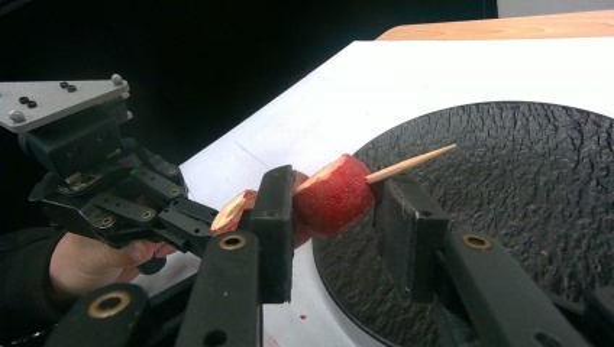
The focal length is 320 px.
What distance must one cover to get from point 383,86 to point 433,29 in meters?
0.194

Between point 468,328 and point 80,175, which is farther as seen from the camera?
point 80,175

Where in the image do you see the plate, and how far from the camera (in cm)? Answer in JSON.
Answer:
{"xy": [522, 188], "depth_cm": 20.1}

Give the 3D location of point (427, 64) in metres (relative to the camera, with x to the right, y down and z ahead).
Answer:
(0.156, -0.140, 0.403)

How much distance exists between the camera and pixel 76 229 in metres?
0.192

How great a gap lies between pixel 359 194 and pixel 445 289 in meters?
0.032

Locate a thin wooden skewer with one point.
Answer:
(413, 162)

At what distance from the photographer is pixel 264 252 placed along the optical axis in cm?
7.3

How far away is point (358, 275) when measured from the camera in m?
0.200

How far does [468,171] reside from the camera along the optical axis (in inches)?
9.09

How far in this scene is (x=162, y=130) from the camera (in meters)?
0.675

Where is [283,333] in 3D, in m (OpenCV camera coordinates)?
(-0.016, 0.109, 0.212)

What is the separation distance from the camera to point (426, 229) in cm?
7.0

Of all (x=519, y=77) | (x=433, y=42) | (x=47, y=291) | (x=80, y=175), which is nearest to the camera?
(x=80, y=175)

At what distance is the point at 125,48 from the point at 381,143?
1.932 feet

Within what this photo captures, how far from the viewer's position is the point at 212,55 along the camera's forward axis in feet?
2.289

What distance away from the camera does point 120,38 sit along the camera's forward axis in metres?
0.616

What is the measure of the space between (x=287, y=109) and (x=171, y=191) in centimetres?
32.3

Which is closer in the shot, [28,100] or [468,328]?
[468,328]
